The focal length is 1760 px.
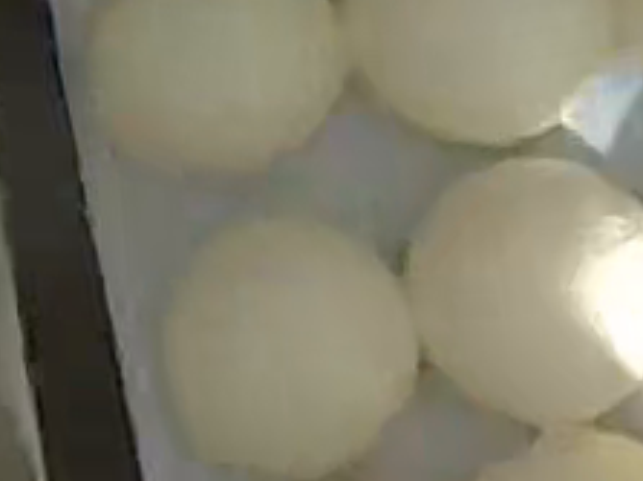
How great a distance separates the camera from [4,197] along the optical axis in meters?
0.659

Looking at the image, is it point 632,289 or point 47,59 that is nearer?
point 632,289

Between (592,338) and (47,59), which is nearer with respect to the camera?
(592,338)

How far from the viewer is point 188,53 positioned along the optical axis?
0.617 metres

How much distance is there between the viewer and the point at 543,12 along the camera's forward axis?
622 mm

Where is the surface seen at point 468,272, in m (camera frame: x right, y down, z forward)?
(0.050, 0.011, 0.603)

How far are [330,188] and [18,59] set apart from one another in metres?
0.135

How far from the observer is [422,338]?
60.4cm

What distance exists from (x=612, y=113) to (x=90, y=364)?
0.212m

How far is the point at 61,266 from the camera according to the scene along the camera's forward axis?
65.8 centimetres

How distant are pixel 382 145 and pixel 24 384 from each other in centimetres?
16.2

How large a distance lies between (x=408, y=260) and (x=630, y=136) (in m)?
0.093

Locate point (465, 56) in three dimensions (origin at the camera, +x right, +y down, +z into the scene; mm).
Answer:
(51, -65, 621)

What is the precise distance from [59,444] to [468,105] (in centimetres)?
19.7

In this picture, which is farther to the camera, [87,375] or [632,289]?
[87,375]

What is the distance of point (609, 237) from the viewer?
58.1cm

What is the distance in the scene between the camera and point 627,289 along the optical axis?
0.583 metres

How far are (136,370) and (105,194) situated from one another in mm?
66

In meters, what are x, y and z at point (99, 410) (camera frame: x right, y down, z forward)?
(-0.082, 0.063, 0.651)

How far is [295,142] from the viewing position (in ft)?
2.022

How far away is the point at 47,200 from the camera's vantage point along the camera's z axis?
2.162 ft
